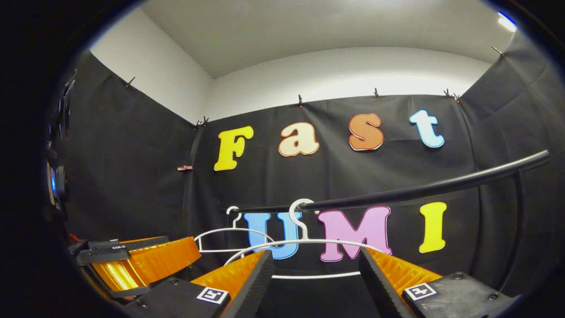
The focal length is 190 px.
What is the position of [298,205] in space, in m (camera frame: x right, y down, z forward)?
(0.029, 0.104, 0.342)

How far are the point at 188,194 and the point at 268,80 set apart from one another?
1.61 m

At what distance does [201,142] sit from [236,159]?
394 mm

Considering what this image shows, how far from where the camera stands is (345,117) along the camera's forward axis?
102.7 cm

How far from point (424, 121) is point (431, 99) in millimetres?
293

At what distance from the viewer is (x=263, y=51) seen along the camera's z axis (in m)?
1.98

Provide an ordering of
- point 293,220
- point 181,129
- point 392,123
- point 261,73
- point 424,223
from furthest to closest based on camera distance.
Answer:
point 261,73, point 181,129, point 392,123, point 424,223, point 293,220

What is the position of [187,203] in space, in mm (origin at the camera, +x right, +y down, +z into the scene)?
(-661, 323, 1083)

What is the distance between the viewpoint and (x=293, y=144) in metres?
1.04

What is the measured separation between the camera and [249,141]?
112.9 centimetres

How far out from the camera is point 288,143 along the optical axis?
105.5 cm

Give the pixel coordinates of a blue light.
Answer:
(53, 183)

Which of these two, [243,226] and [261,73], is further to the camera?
[261,73]

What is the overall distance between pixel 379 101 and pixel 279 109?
2.217 feet

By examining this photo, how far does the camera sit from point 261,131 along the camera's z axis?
1139 millimetres

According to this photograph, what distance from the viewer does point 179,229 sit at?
3.217 feet

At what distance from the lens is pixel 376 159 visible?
859mm

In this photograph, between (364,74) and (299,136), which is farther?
(364,74)

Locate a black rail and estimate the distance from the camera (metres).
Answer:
(430,187), 0.158 metres
